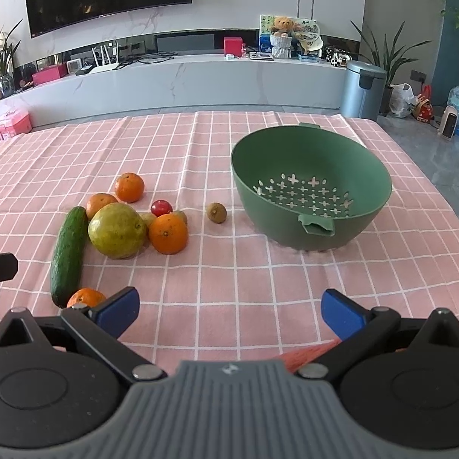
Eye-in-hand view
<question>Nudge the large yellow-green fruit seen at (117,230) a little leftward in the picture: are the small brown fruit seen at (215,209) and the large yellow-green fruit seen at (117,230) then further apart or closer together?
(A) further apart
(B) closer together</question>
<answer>A</answer>
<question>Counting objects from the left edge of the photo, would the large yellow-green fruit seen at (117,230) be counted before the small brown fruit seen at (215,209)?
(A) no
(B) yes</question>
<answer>B</answer>
